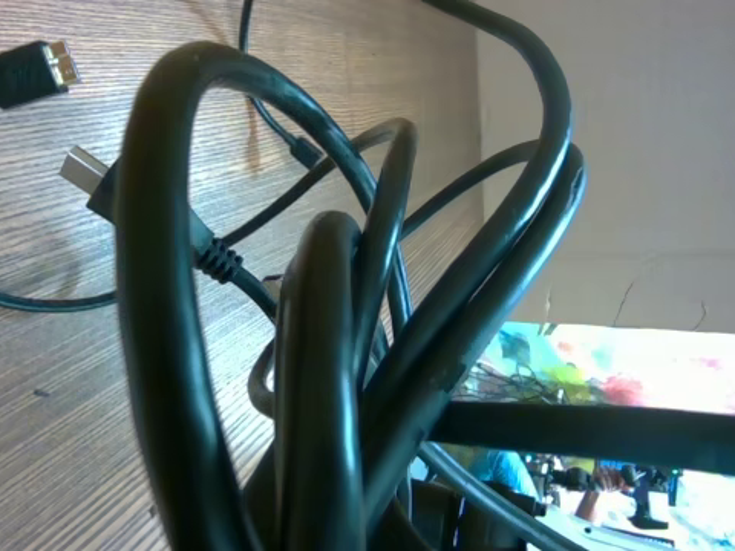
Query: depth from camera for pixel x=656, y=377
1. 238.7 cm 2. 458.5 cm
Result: 1
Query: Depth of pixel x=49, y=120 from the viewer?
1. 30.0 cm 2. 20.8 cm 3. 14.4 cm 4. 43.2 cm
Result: 2
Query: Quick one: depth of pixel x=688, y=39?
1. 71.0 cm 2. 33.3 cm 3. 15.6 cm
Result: 1
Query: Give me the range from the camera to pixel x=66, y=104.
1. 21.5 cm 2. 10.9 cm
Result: 1
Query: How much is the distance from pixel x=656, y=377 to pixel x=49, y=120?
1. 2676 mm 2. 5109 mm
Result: 1
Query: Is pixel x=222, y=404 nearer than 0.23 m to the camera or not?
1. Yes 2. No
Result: 2
